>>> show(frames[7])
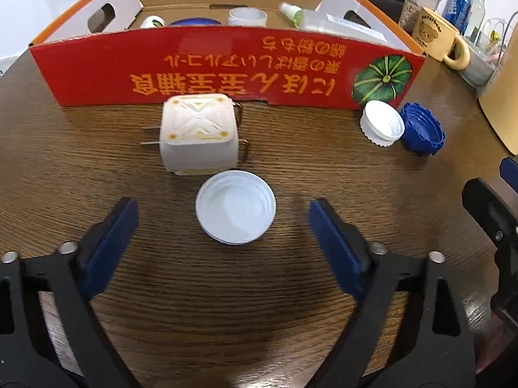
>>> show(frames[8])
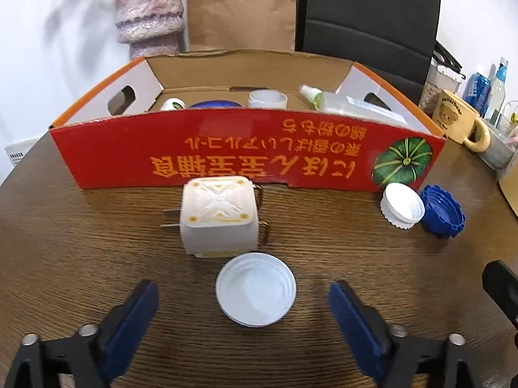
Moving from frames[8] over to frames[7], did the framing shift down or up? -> down
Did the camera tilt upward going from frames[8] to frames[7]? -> no
